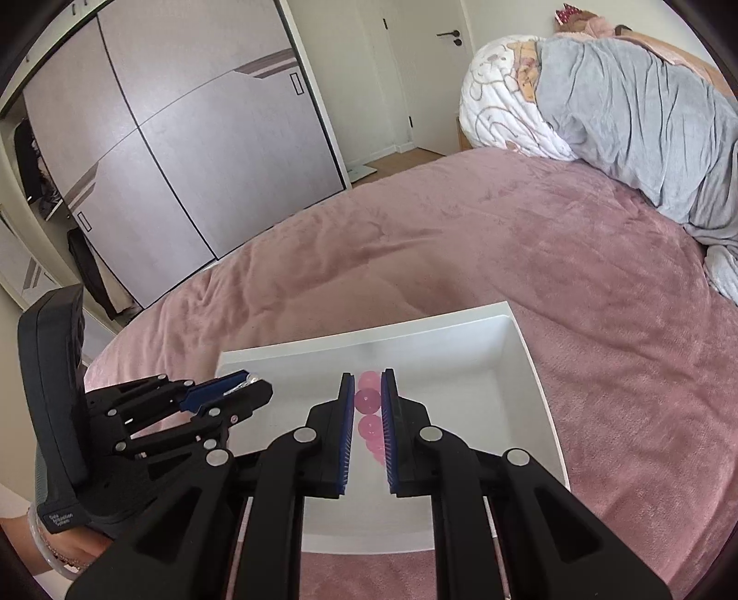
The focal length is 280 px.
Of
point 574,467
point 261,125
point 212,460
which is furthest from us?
point 261,125

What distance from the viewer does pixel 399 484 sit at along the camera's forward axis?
0.065 m

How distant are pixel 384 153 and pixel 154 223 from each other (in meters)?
1.896

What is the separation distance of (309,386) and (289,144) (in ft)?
4.891

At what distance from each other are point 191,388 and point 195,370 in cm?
26.9

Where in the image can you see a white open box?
[535, 369]

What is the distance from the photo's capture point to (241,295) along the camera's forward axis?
1.449 feet

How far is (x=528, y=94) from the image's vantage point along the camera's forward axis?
0.460 m

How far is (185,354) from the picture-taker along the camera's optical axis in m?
0.404

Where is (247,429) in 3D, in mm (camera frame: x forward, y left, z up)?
(279, 137, -139)

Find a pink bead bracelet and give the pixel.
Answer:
(368,400)

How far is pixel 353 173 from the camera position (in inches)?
82.95

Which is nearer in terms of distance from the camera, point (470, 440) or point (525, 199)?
point (470, 440)

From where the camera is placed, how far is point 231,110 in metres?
1.075

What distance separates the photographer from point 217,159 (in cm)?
120.4

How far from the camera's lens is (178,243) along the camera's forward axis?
1375mm

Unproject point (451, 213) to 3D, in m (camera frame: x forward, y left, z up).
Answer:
(0.479, -0.150, 0.170)

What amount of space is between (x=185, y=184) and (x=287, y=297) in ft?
4.358

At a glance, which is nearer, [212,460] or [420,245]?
[212,460]
